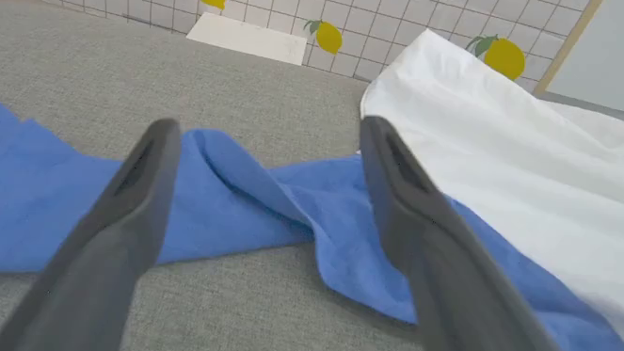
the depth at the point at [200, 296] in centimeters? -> 22.6 cm
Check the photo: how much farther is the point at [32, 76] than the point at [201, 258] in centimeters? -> 7.0 cm
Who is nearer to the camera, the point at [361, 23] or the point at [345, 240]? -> the point at [345, 240]
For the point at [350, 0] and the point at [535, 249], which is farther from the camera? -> the point at [350, 0]
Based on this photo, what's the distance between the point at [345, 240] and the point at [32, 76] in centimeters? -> 24.8 cm
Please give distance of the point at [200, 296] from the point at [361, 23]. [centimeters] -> 76.0 cm
